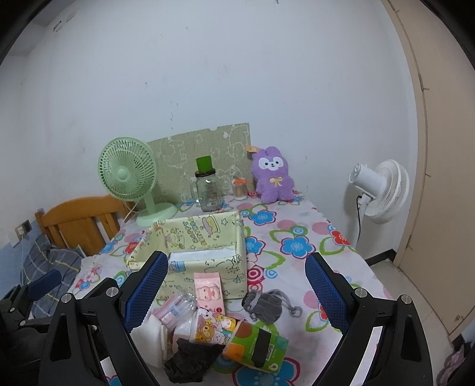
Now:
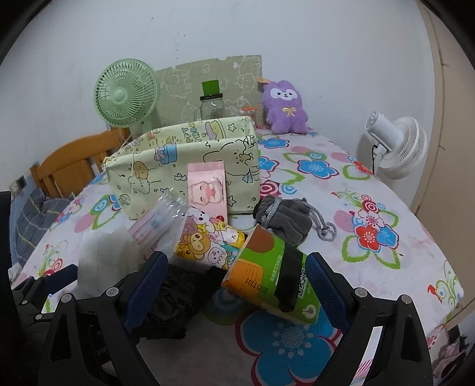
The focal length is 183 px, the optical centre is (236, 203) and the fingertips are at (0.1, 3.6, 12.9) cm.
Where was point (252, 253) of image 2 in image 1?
[238, 339]
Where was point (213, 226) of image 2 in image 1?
[215, 319]
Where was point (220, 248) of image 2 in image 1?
[220, 334]
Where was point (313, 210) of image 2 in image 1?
[284, 298]
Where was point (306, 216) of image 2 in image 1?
[278, 305]
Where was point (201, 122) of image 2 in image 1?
[198, 217]
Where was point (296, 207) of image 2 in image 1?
[271, 299]
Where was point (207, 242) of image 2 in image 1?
[212, 330]
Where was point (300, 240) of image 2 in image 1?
[274, 320]
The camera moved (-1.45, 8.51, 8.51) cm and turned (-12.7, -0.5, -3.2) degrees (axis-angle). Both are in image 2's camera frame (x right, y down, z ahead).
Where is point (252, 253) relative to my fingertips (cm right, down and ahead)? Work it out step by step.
Same point in image 1: (238, 339)
Lens distortion: too large to triangulate
Estimated depth ≈ 11.9 cm
Right of the camera = (x - centre x) × depth / focal length = (252 - 236) × 11.9 / 183 = 1.0 cm
Down from the camera = (y - centre y) × depth / focal length = (253 - 203) × 11.9 / 183 = 3.3 cm
Offset = (right, down, depth) - fingertips = (1.0, 3.3, 11.9) - (0.1, 3.6, 12.9) = (0.9, -0.3, -1.0) cm
Is that point where the fingertips would close? yes
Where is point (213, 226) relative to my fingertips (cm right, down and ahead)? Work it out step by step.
Same point in image 1: (215, 319)
Lens distortion: too large to triangulate
Estimated depth ≈ 15.5 cm
Right of the camera = (x - centre x) × depth / focal length = (213 - 236) × 15.5 / 183 = -1.9 cm
Down from the camera = (y - centre y) × depth / focal length = (226 - 203) × 15.5 / 183 = 1.9 cm
Offset = (right, down, depth) - fingertips = (-1.9, 1.9, 15.5) - (0.1, 3.6, 12.9) = (-2.0, -1.7, 2.6) cm
Is that point where the fingertips would close? no
